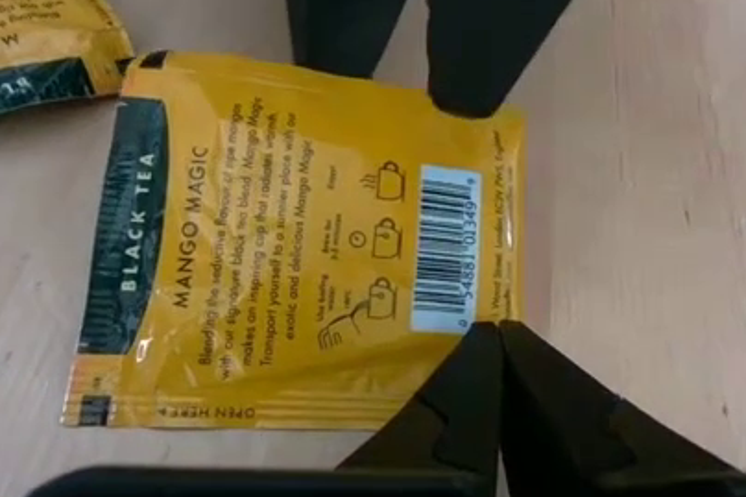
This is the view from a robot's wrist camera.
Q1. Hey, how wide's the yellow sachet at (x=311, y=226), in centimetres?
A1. Around 7.2cm across.

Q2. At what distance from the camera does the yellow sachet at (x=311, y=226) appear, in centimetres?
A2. 10.3cm, roughly.

